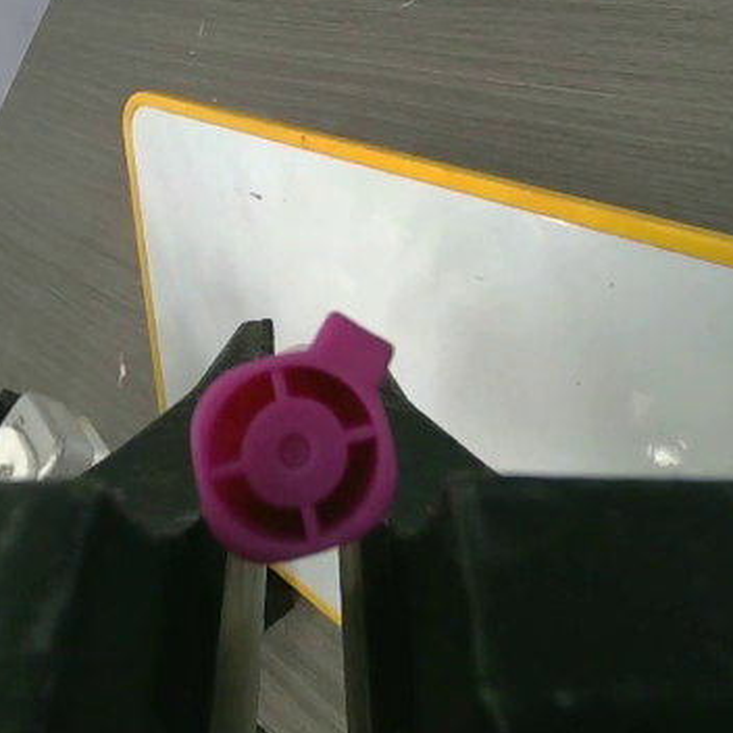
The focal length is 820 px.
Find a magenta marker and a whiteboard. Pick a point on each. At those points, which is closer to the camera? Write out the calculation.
Magenta marker: at (290, 434), depth ~ 6.8 cm
Whiteboard: at (569, 346), depth ~ 20.0 cm
Comparison: 6.8 < 20.0
Closer to the camera: magenta marker
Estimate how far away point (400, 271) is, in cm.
24.4
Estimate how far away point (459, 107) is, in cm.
41.7
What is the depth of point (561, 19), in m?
0.39
